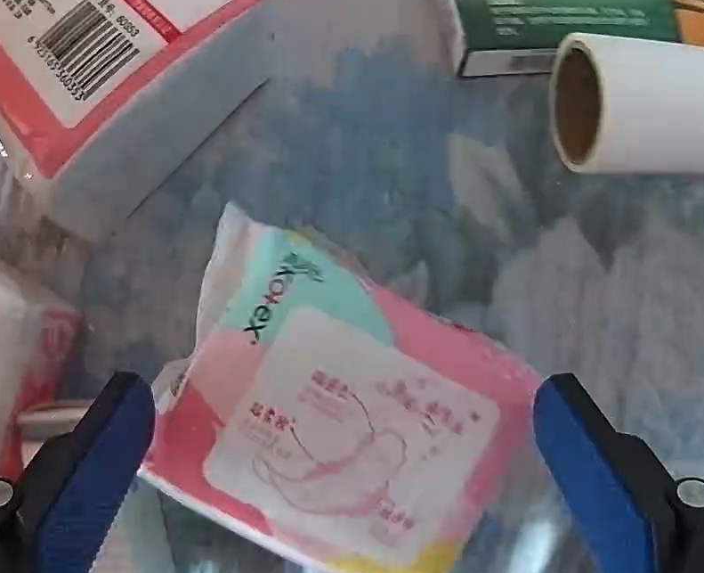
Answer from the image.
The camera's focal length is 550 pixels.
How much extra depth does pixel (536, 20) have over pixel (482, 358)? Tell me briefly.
About 0.039 meters further away.
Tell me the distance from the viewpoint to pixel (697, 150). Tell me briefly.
It's about 0.149 meters away.
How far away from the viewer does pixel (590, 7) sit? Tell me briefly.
The depth is 0.165 meters.
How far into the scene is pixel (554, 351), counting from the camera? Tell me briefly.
0.169 meters from the camera.
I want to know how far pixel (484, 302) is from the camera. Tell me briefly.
Looks like 0.171 meters.
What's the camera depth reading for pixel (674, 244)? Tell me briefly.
Approximately 0.174 meters.
